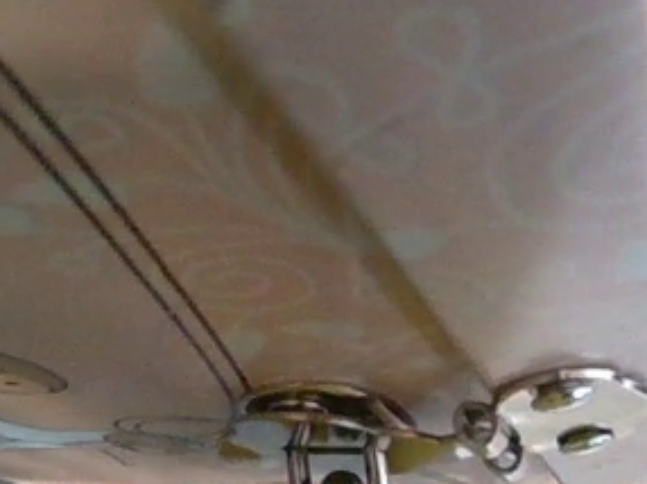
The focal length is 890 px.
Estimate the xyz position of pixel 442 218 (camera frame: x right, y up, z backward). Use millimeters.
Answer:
(9, 2, -66)

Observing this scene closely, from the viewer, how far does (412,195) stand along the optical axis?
0.064 metres

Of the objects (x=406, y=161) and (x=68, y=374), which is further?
(x=68, y=374)

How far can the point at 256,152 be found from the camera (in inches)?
2.36

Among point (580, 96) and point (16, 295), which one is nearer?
point (580, 96)

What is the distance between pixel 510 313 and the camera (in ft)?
0.253

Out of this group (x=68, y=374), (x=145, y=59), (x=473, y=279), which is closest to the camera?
(x=145, y=59)

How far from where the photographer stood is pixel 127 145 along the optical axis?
0.060m

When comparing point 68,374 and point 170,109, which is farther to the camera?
point 68,374

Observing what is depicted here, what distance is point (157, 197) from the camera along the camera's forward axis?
6.5 centimetres

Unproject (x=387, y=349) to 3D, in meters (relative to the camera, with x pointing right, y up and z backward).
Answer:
(0.006, -0.010, -0.084)

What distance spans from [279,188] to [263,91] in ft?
0.034

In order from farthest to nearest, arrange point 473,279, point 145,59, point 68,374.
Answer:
point 68,374
point 473,279
point 145,59

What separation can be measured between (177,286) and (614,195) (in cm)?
3.6

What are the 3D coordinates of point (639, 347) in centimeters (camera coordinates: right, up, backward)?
(2.9, -1.0, -8.2)

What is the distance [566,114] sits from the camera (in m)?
0.056

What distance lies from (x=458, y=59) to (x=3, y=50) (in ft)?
0.087

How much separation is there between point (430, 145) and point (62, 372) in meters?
0.052

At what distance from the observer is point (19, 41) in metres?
0.051

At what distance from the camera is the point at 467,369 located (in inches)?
3.41

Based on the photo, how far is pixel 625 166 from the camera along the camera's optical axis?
0.197ft
